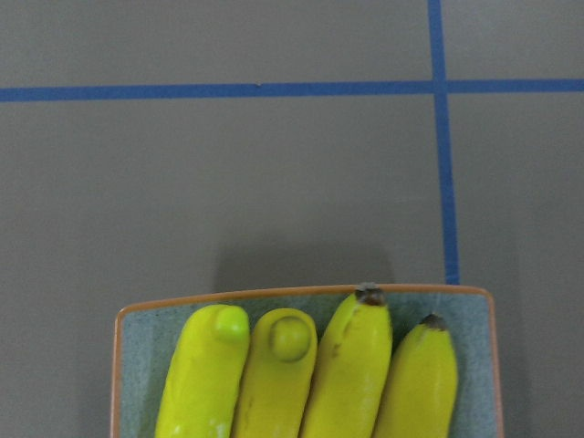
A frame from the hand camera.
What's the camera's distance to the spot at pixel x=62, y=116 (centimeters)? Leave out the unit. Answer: 30.0
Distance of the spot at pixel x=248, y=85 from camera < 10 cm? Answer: nope
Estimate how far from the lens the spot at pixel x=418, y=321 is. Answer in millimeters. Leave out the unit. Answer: 246
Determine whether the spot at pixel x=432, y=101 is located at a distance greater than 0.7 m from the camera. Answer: nope
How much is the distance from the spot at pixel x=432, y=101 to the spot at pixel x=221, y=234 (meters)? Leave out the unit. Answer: 0.184
